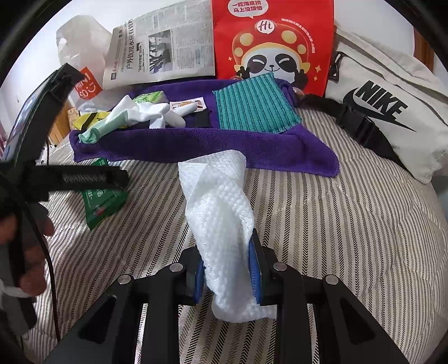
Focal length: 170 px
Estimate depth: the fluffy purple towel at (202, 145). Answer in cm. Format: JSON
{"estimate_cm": 16.7}
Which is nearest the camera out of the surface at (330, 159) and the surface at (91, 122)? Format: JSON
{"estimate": "surface at (330, 159)"}
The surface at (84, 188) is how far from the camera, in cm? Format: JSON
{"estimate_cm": 9.3}
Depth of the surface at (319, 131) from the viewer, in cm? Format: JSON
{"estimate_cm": 22.5}
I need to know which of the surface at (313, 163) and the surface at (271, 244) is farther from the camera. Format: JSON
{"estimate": "surface at (313, 163)"}
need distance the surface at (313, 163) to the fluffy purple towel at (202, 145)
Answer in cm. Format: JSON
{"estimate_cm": 11.5}
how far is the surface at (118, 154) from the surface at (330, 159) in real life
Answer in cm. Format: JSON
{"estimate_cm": 25.5}
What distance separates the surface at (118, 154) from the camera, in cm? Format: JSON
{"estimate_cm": 19.2}
